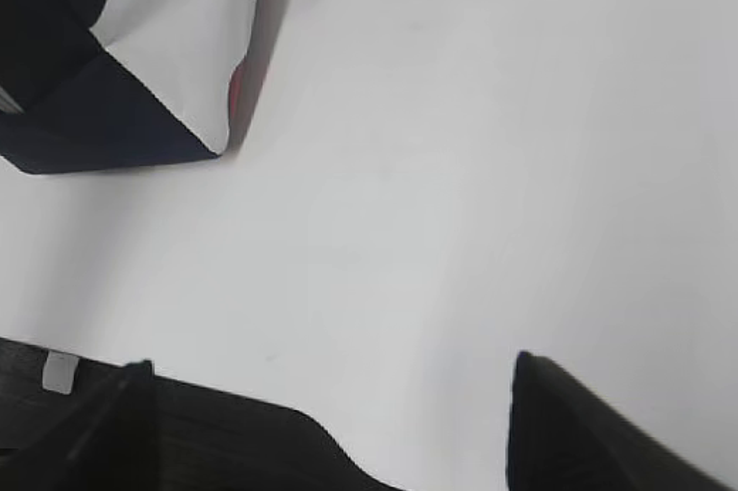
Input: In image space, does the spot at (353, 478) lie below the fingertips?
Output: yes
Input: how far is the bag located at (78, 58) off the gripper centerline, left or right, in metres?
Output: left by 0.123 m
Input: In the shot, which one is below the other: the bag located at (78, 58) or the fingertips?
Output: the fingertips
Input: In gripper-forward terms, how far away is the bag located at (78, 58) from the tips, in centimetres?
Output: 26.9 cm
